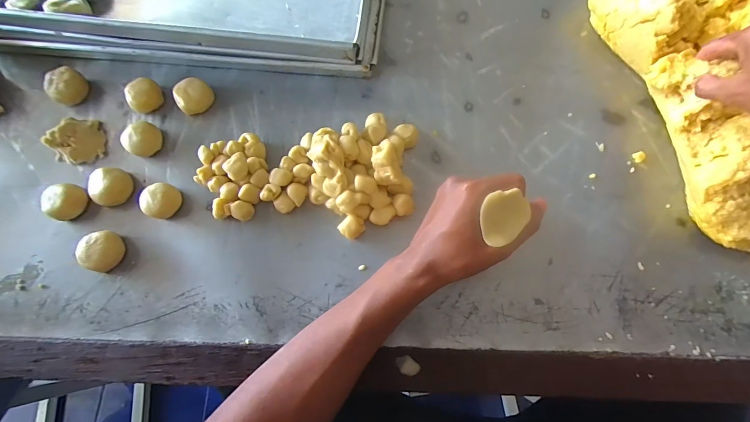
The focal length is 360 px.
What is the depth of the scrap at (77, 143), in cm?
39.1
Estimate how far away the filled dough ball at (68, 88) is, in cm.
41.4
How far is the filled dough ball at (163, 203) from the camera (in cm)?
37.1
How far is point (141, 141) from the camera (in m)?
0.377
